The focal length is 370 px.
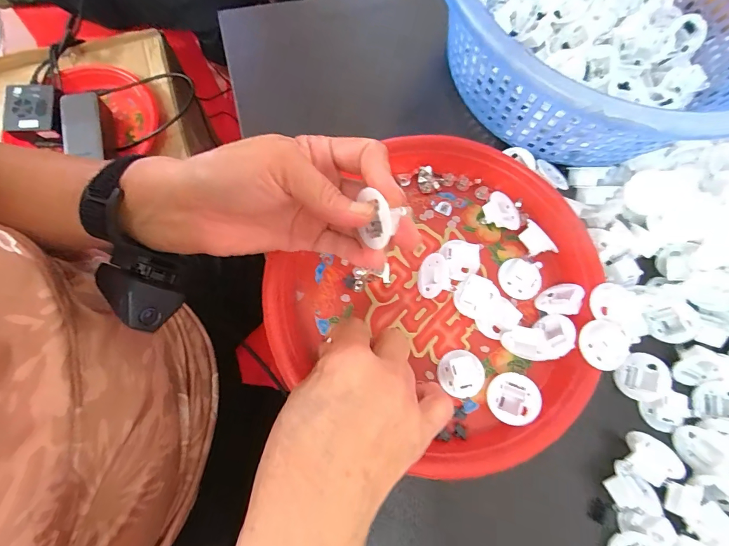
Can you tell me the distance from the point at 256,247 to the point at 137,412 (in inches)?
6.02

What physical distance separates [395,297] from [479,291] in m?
0.063

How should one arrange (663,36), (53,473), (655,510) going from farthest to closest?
(663,36), (655,510), (53,473)

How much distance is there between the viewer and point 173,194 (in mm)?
201

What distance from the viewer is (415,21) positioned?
0.367 meters

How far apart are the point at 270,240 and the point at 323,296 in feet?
0.232

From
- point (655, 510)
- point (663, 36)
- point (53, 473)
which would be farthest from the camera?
point (663, 36)

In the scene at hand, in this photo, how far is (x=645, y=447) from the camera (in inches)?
9.72

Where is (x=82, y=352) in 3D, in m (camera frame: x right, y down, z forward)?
(-0.192, 0.054, 0.252)

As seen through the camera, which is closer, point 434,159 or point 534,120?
point 534,120

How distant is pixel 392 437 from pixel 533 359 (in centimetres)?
14.3

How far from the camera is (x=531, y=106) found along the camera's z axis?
0.257 m

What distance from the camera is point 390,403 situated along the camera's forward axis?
17.6cm

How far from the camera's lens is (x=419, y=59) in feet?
1.288

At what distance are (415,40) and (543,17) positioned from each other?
0.122 metres

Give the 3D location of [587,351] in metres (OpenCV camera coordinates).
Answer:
(0.152, 0.054, 0.252)

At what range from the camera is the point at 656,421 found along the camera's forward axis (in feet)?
0.879

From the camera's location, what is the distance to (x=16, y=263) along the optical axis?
0.211 m

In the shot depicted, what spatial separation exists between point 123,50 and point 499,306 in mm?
770

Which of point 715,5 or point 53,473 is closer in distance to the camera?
point 53,473

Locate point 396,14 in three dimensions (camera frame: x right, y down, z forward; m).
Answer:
(0.032, -0.256, 0.367)

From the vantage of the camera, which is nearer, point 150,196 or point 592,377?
point 150,196

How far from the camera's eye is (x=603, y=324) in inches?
10.07
